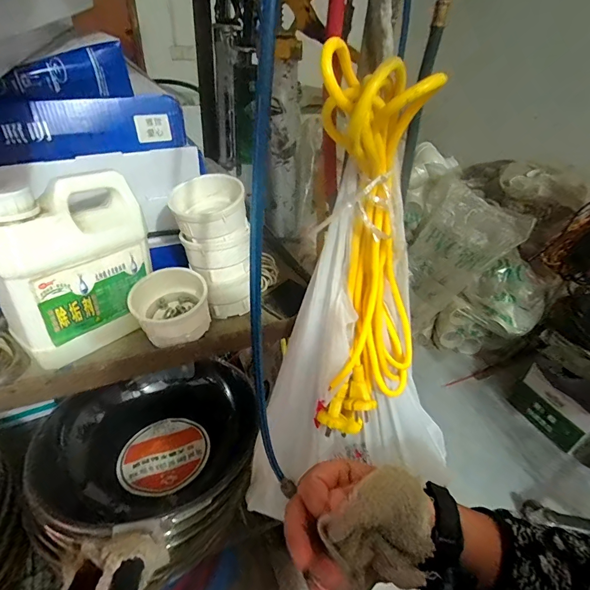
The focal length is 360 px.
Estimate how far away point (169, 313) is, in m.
0.386
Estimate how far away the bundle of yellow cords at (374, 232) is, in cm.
35.1
